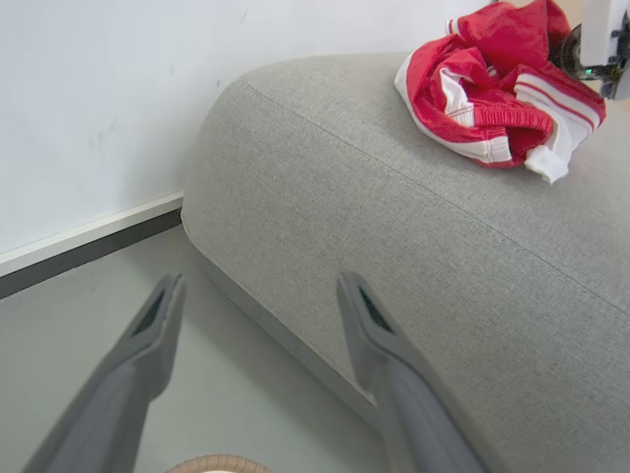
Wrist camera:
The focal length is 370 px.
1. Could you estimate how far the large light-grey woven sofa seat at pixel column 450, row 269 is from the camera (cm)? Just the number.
32.4
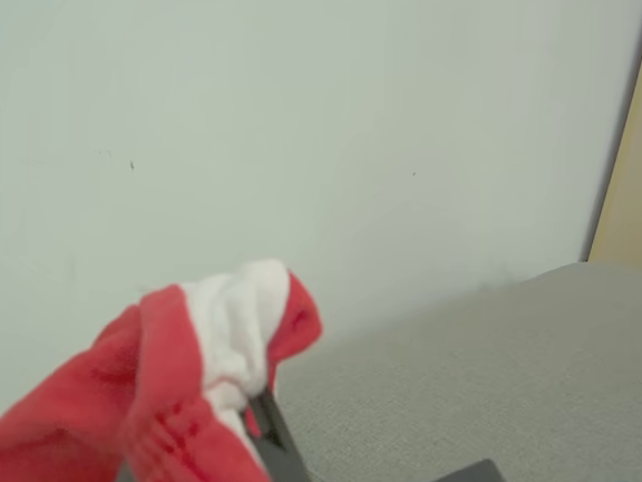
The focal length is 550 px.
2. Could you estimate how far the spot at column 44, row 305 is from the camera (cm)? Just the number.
57.1
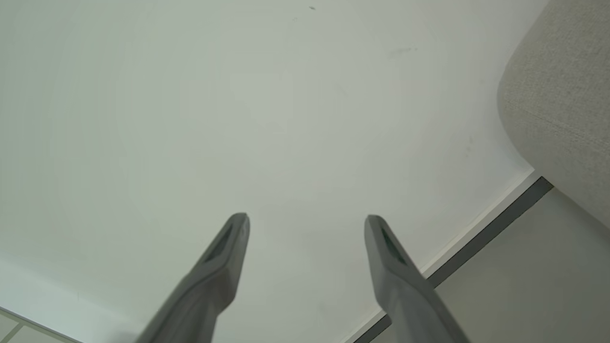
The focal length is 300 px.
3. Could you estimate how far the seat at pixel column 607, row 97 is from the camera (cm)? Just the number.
22.5
